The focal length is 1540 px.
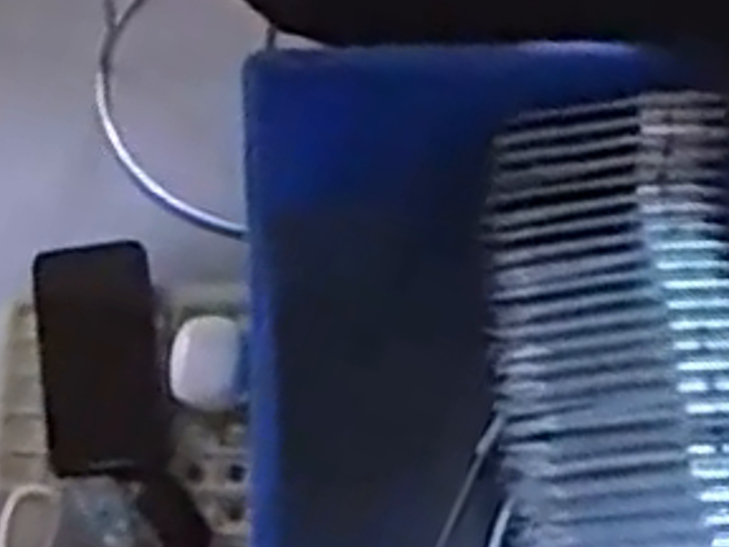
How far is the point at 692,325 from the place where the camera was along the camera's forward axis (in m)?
0.857

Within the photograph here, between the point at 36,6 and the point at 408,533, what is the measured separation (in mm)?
711

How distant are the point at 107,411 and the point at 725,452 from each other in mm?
361

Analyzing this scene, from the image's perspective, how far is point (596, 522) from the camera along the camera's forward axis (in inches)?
32.17

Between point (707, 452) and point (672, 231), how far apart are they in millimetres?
142

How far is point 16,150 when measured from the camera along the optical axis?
56.38 inches

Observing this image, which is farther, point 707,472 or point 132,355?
point 132,355

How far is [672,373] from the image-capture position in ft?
2.765

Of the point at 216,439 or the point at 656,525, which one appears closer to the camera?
the point at 656,525

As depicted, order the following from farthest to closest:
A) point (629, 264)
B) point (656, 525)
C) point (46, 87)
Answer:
point (46, 87)
point (629, 264)
point (656, 525)

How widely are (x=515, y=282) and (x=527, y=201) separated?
0.169 ft

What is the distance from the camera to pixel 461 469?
0.930m

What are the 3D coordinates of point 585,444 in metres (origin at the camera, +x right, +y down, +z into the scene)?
(0.119, 0.093, 0.855)

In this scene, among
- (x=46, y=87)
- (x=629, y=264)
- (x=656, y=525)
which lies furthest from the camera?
(x=46, y=87)

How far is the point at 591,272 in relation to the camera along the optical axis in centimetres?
90.3

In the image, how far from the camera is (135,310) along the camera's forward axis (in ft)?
3.197

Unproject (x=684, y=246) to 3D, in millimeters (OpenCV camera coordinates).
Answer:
(178, -15, 895)

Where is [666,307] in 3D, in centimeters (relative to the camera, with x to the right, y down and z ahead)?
(16.3, 1.9, 86.4)

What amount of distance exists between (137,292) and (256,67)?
179mm

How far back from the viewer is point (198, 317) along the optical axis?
97.3 centimetres

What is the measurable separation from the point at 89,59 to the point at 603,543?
78.4cm

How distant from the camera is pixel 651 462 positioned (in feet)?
2.715

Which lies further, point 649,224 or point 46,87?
point 46,87
